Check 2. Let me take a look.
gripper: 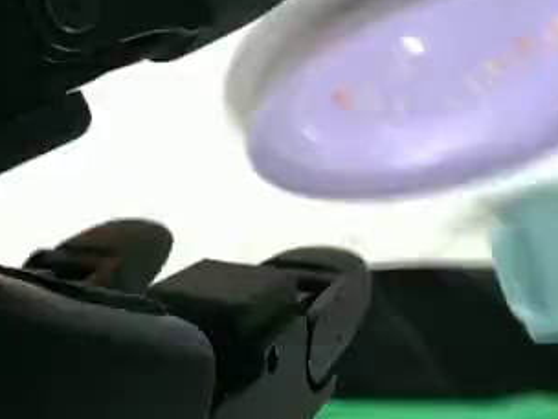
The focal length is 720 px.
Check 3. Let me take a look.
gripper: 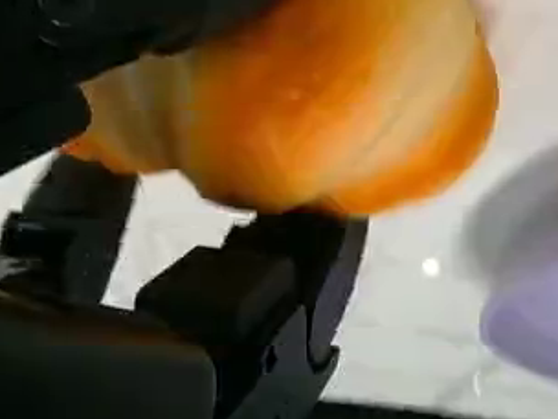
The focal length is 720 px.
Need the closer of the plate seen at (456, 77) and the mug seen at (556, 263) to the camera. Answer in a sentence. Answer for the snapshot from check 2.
That would be the plate.

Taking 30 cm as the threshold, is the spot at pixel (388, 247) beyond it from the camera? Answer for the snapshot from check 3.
no

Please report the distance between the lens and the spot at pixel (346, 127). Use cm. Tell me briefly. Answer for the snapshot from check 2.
About 37.1 cm from the camera.

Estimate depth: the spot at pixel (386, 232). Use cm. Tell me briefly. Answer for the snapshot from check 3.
24.6 cm or so.

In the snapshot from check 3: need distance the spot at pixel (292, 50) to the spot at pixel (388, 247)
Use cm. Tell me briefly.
15.7 cm

